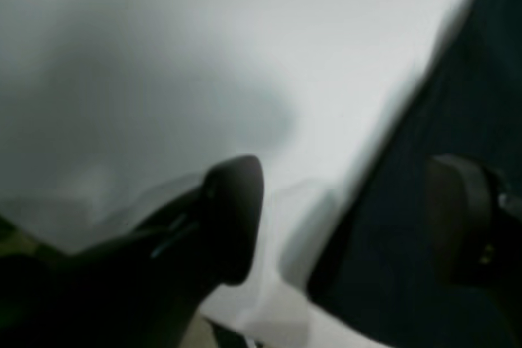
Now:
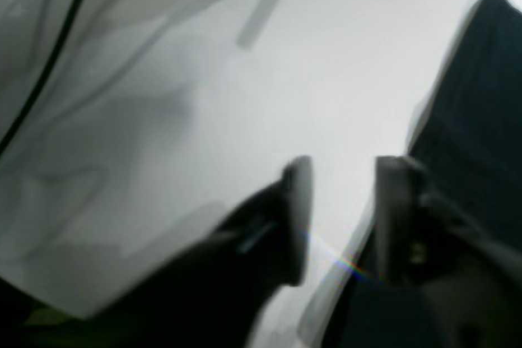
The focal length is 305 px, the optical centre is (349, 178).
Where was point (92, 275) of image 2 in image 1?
[10, 158]
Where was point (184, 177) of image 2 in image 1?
[153, 49]
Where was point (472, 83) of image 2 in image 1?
out of view
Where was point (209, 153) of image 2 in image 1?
[190, 24]
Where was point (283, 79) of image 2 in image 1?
out of view
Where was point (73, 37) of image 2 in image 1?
out of view
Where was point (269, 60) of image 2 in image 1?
out of view
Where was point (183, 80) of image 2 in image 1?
out of view
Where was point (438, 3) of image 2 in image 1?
out of view
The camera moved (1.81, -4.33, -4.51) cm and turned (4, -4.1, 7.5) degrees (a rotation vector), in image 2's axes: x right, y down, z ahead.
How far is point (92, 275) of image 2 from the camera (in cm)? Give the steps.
Same point in image 1: (10, 158)
Lens distortion: too large to triangulate
Estimated depth ≈ 20.3 cm
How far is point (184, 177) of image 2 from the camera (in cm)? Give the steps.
Same point in image 1: (153, 49)
Lens distortion: small
Corrected for the turn = (153, 49) rotated by (-4, 4.1, -7.5) degrees = (174, 102)
Disparity in y = 102 − 177 = -75 px
Pixels from centre = 102 − 178 = -76 px
Depth = (focal length × move down − pixels from centre × move ahead) / disparity = (305 × (-4.33) − (-76) × (-4.51)) / (-75) = (-1320.65 − 342.76) / (-75) = -1663.41 / (-75) = 22.2 cm
